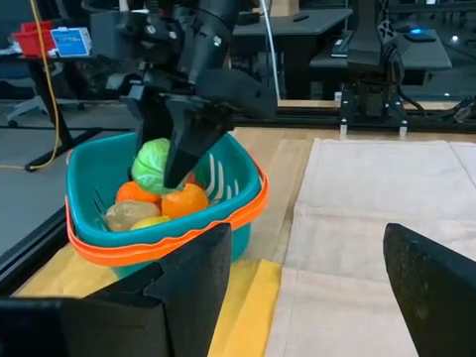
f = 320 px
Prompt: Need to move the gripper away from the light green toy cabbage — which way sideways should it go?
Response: right

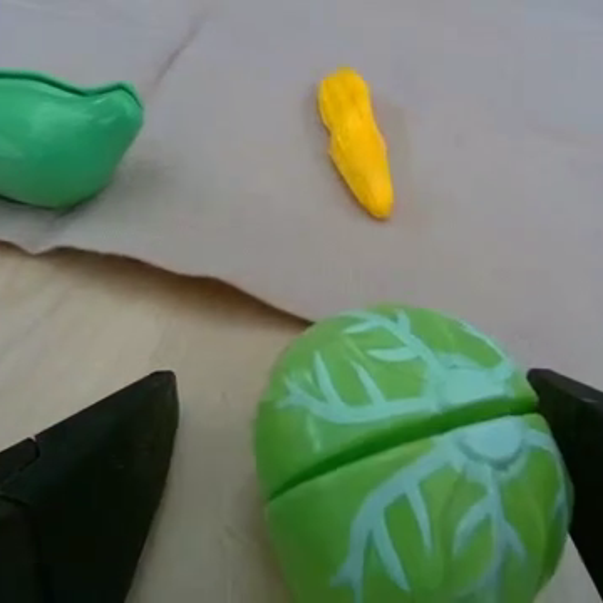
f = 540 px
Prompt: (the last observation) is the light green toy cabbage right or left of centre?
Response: right

